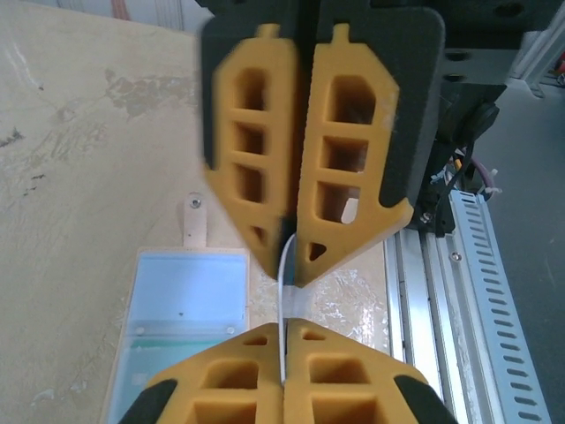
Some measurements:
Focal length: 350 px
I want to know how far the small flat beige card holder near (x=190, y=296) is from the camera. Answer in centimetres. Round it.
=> Estimated at 30 cm.
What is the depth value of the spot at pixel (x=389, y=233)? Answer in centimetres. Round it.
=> Depth: 8 cm.
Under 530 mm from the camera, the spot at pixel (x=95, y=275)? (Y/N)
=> Y
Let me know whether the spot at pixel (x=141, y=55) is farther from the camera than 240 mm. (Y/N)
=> Y
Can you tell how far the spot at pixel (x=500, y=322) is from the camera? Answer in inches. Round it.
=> Estimated at 13 in.
